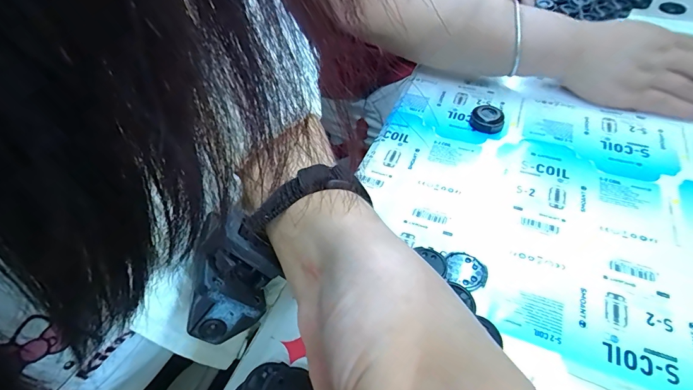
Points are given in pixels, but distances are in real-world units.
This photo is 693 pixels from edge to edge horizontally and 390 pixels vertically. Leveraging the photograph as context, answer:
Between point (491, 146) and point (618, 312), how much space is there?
16.3cm

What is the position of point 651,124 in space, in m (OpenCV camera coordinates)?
(0.284, -0.065, 0.348)

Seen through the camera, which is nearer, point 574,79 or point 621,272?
point 621,272

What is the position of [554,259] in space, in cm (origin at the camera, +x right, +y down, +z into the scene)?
(14.4, 4.5, 25.8)

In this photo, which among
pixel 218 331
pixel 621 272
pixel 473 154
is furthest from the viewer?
pixel 473 154

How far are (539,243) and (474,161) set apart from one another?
88 millimetres

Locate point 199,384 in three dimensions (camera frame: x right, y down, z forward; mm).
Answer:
(-98, 126, 250)

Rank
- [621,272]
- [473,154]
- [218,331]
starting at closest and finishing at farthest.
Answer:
[218,331] → [621,272] → [473,154]

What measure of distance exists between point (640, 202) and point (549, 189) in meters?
0.065

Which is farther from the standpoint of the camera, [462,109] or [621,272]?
[462,109]

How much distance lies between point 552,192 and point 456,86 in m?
0.163

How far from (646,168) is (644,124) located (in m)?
0.061

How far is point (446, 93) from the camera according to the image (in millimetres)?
399

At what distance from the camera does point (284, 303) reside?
0.818ft

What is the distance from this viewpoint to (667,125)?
346 mm

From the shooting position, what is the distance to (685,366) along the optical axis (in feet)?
0.688

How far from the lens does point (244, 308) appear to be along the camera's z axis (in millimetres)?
165

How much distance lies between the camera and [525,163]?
0.323 metres

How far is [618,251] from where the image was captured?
25.9 cm

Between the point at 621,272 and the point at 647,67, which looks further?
the point at 647,67

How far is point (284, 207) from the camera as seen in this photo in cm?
17.3

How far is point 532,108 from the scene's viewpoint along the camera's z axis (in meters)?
0.374

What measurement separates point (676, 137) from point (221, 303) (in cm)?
40.0
